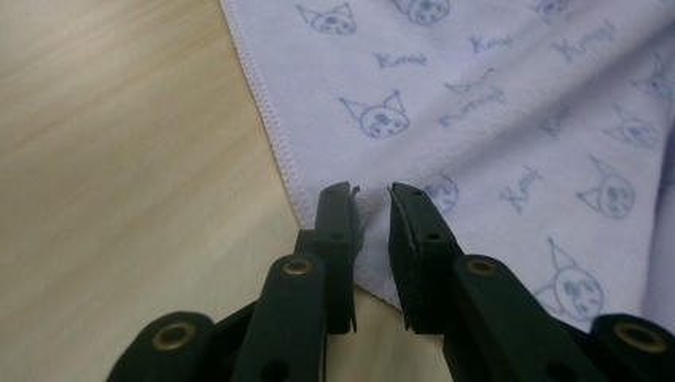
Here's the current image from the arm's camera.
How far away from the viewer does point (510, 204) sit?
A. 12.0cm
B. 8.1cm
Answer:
A
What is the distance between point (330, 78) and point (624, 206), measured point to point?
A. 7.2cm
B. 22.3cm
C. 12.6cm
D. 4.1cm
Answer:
C
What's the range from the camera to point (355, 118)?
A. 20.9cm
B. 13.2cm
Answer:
B
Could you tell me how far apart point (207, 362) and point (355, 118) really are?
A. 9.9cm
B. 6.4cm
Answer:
A
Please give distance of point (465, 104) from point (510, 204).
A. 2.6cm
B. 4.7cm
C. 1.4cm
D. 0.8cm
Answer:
B
